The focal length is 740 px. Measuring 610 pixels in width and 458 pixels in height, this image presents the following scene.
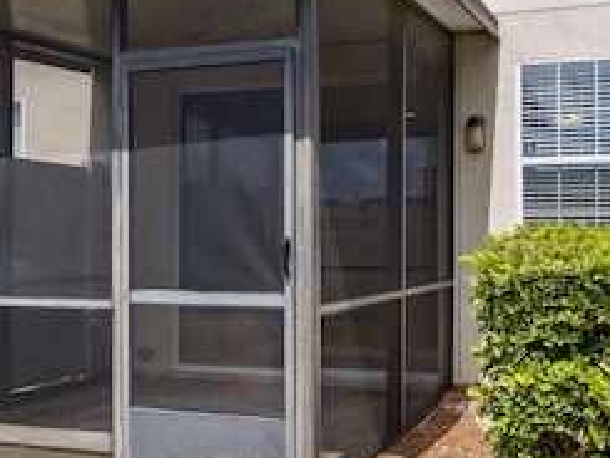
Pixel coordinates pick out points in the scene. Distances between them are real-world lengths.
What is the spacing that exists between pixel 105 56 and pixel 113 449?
7.24 ft

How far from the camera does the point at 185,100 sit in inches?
164

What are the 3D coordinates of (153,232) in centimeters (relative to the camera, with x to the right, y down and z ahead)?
(-76, 3, 416)

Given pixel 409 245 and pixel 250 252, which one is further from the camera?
pixel 409 245

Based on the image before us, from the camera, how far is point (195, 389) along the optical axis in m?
4.06

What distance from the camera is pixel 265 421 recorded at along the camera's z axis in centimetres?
387

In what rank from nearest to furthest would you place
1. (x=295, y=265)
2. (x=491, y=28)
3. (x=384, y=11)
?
1. (x=295, y=265)
2. (x=384, y=11)
3. (x=491, y=28)

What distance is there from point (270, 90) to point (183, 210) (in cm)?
79

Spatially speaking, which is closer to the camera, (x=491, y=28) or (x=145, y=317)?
(x=145, y=317)

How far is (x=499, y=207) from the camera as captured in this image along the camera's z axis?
5653 millimetres

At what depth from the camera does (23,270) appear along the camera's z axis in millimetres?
4814

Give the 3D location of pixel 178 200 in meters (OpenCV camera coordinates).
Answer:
(-0.63, -0.14, 4.11)

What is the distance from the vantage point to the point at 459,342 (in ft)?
19.2

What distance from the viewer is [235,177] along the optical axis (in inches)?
155

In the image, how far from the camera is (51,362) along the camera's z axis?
4.98 m

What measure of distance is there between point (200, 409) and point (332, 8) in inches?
87.9

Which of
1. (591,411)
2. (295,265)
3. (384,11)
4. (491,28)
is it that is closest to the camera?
(591,411)

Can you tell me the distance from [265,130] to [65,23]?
1721mm

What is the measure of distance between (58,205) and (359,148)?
5.97 feet

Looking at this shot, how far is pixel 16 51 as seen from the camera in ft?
17.1

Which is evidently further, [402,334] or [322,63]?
[402,334]

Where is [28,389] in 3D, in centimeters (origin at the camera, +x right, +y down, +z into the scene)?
(-170, 104, 513)

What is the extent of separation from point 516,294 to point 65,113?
10.3 feet
